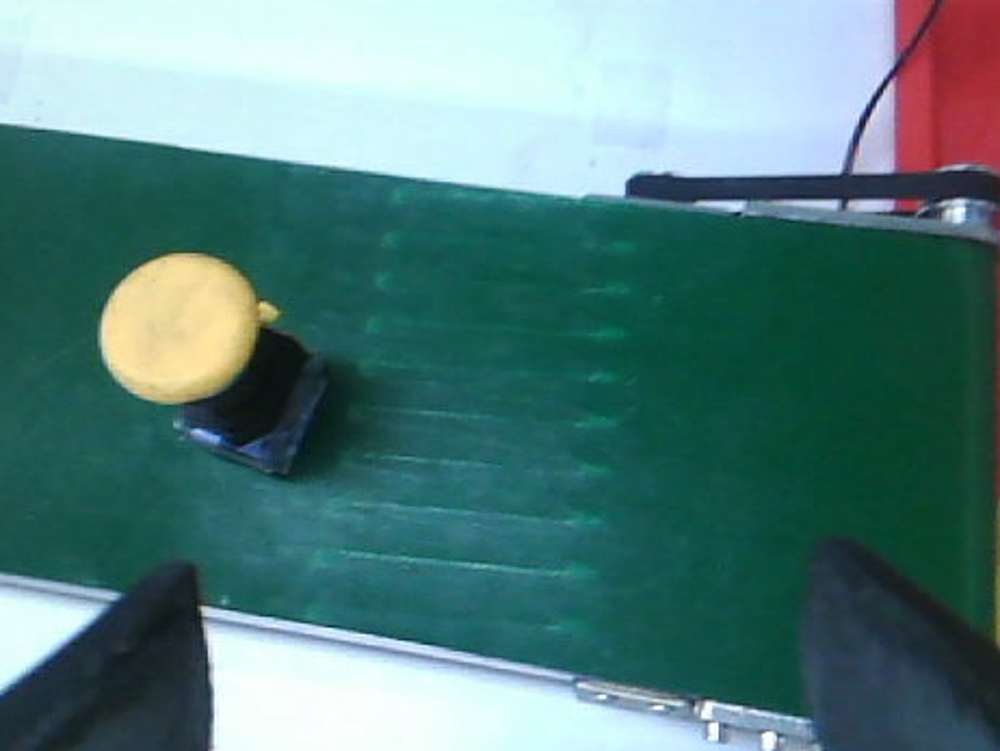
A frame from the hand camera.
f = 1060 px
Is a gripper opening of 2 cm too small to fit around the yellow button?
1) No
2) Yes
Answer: 2
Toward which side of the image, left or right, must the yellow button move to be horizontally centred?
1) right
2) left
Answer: 1
